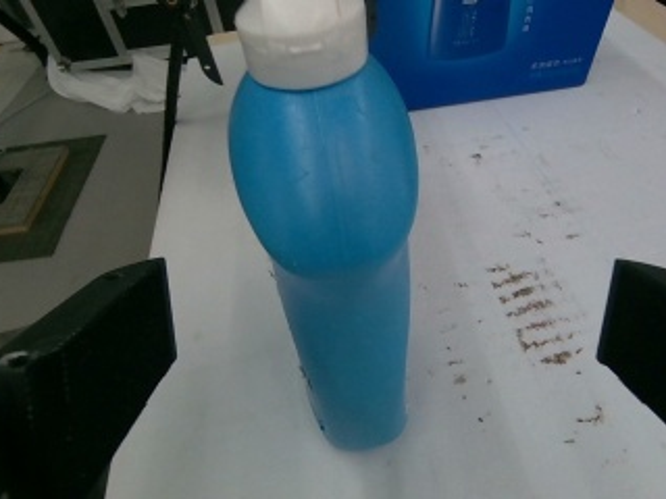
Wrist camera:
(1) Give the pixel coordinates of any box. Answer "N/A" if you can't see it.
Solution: (483, 40)
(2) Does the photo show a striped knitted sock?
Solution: no
